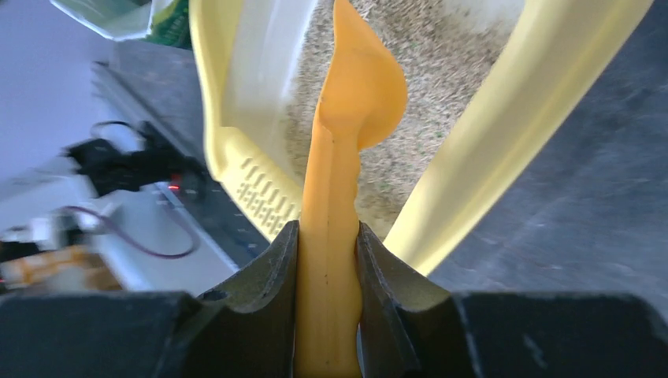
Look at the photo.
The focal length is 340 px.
(1) Work out how far point column 568, row 275 is from the camera's viewpoint. (Unit: cm) Tell me briefly.
Solution: That's 27.8 cm.
(2) Find the orange-yellow scoop. Give the pixel, then the depth in cm.
Solution: column 347, row 118, 16.3 cm
(3) Please estimate how far point column 410, row 83 lies from point column 119, row 62. (Unit: cm) Tell me briefly.
Solution: 62.1 cm or so.
